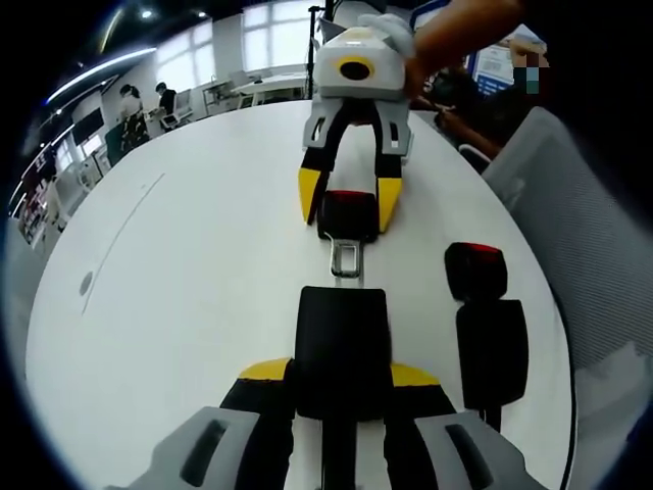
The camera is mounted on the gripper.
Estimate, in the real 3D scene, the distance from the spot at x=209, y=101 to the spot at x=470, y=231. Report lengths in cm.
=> Roughly 468.4 cm.
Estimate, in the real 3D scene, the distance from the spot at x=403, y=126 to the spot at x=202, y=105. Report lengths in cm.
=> Roughly 466.3 cm.
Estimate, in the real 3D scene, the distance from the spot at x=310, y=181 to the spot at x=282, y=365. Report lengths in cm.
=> Roughly 15.0 cm.
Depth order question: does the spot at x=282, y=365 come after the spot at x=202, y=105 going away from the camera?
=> No.
